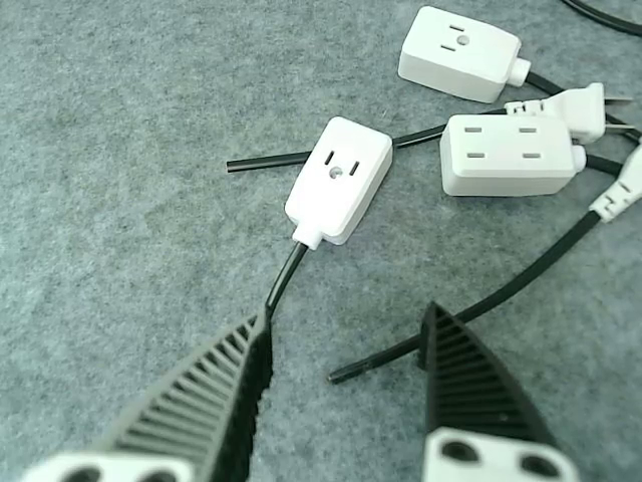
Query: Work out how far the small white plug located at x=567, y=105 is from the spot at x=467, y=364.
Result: Around 134 mm
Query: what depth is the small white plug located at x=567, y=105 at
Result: Around 190 mm
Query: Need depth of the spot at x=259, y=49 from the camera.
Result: Around 233 mm
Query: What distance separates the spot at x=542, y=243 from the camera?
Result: Around 191 mm
